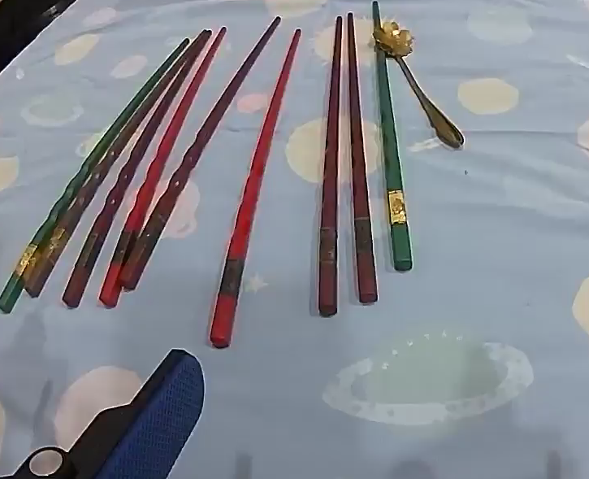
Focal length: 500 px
> Guess how far the point at 372,262 is from the lens. Answer in a sentence.
The distance from the camera to the point at 372,262 is 20.7 cm.
> Estimate how far from the lens the point at 200,288 is. Answer in a sentence.
Relative to the camera, the point at 200,288 sits at a depth of 21.9 cm.
> For this image, determine the depth of the point at 270,151. Answer in a sentence.
The photo places the point at 270,151 at a depth of 26.6 cm.
> what is distance of the point at 413,324 to the camera
Answer in a sentence.
From the lens, the point at 413,324 is about 18.9 cm away.
> What distance separates the point at 402,31 from the camera? Answer in a sentence.
The point at 402,31 appears at a camera distance of 30.8 cm.
> What is the Euclidean distance between the point at 413,324 and the point at 372,262? Answer in a sentence.
The point at 372,262 lies at a distance from the point at 413,324 of about 3.2 cm.
> Could you estimate how far the point at 112,84 is from the camera? Answer in a sentence.
The z-distance from the camera to the point at 112,84 is 34.7 cm.
> The point at 112,84 is how far from the point at 500,32? Answer in a sentence.
A straight line from the point at 500,32 to the point at 112,84 would be 28.1 cm long.
